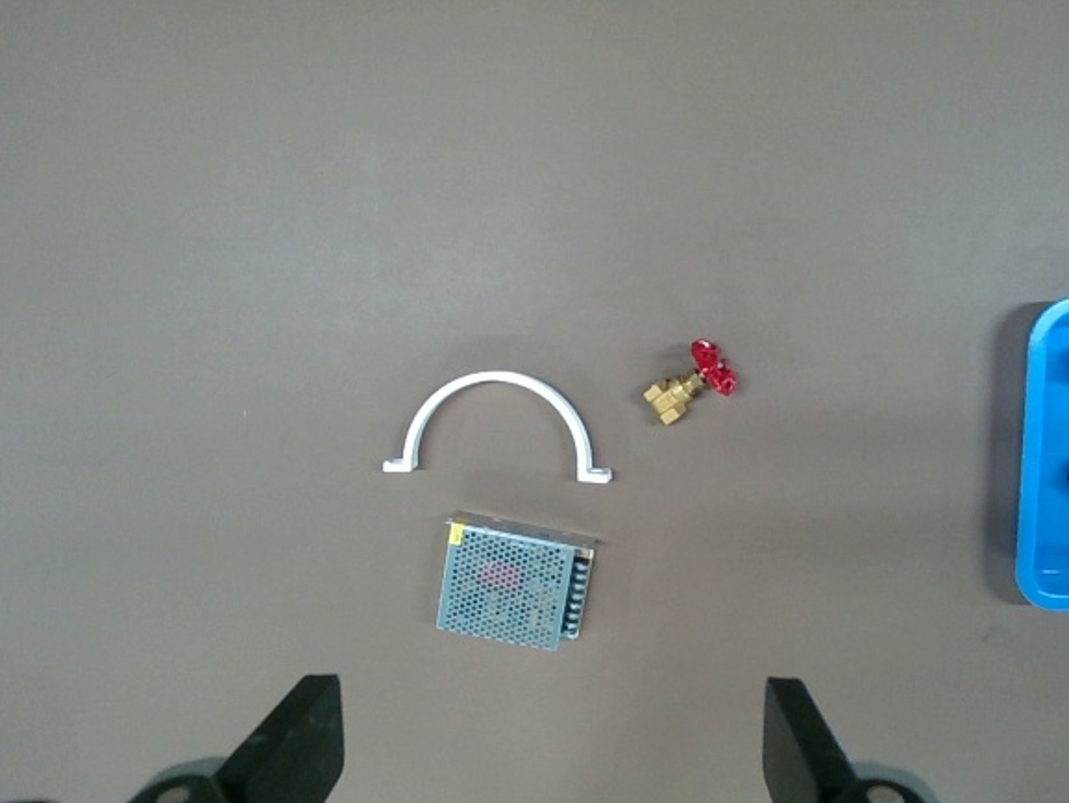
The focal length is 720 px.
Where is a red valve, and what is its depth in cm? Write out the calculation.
Position in the image: (716, 372)
Endpoints: (698, 341), (730, 395)
Apparent span = √((730 - 698)² + (395 - 341)²) = 63 px
True span ≈ 5.1 cm
Depth = focal length · true span / apparent span = 720 · 5.1 / 63 = 58.3 cm
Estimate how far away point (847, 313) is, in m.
0.608
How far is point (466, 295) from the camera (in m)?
0.623
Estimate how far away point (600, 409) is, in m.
0.632
